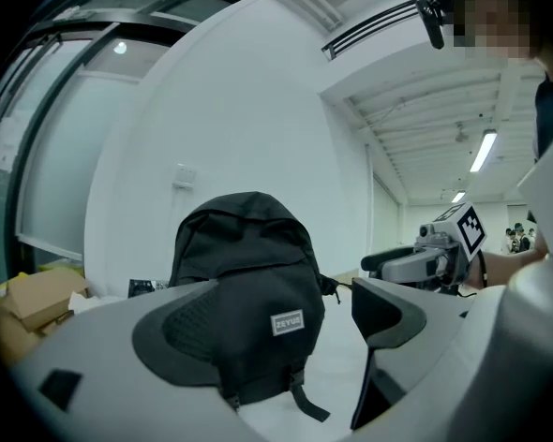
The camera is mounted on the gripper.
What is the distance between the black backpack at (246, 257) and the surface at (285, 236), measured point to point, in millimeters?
84
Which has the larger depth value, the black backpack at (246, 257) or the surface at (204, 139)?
surface at (204, 139)
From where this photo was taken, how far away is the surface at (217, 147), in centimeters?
58.7
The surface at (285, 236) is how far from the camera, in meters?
0.270
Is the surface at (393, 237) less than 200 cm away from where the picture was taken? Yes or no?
no
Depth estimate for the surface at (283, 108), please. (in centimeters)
80.6
